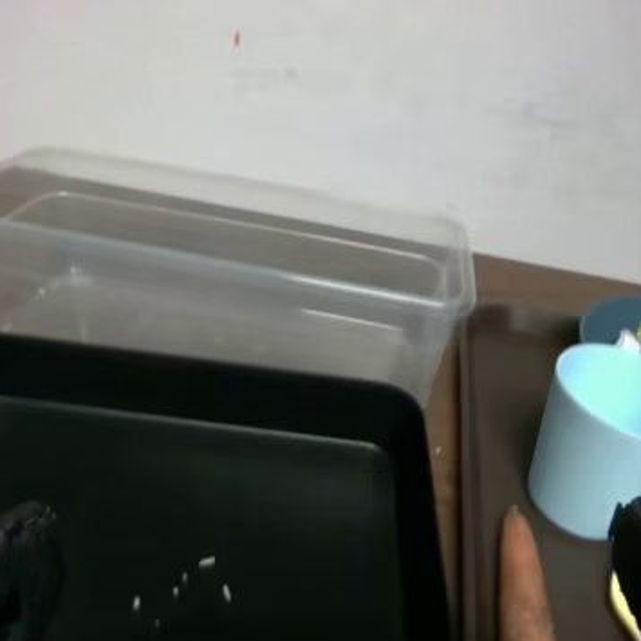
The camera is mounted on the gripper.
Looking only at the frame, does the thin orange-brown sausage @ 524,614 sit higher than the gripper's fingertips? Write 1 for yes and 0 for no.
0.
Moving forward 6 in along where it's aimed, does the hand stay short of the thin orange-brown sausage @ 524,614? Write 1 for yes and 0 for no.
0
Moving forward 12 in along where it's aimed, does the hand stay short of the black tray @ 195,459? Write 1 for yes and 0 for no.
0
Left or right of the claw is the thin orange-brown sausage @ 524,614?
It's right for the thin orange-brown sausage @ 524,614.
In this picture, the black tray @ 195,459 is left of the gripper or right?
Should be left.
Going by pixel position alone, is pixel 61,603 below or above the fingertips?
In the image, pixel 61,603 is below the fingertips.
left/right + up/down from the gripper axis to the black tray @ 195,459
Move the gripper 3.0 in to the left and 5.4 in down.
